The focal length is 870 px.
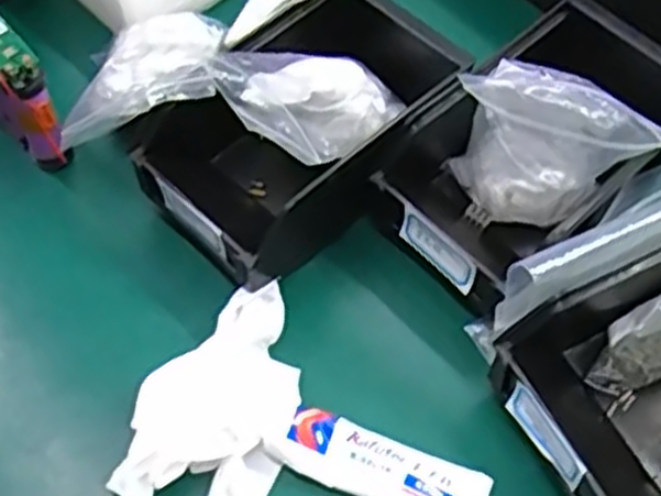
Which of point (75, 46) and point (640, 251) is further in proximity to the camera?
point (75, 46)

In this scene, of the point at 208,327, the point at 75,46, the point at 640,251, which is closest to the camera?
the point at 640,251

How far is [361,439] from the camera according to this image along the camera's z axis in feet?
1.400

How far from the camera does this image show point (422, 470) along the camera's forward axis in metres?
0.421

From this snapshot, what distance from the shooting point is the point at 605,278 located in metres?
0.413

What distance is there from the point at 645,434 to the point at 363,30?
0.278 meters

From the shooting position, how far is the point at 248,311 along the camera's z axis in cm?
46.4

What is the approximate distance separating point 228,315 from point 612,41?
0.881ft

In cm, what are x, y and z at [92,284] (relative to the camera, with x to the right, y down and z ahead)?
(-13.5, 2.1, 49.8)

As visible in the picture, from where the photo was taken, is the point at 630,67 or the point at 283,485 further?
the point at 630,67

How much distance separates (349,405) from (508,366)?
0.286 ft

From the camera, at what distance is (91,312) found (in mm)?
484

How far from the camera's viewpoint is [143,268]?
0.502 metres

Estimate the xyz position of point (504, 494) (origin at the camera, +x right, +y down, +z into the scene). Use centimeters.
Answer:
(8.6, 12.2, 43.3)

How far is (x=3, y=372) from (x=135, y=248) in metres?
0.100

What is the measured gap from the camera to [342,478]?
424 mm

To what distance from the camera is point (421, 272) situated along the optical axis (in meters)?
0.515

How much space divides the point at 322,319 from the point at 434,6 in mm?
249

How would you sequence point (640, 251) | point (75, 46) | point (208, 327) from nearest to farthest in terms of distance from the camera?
point (640, 251) → point (208, 327) → point (75, 46)

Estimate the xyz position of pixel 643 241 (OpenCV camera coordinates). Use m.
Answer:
(0.150, -0.003, 0.414)

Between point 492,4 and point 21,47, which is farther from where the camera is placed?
point 492,4

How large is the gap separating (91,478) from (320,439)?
11.4 centimetres

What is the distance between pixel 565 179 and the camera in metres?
0.484
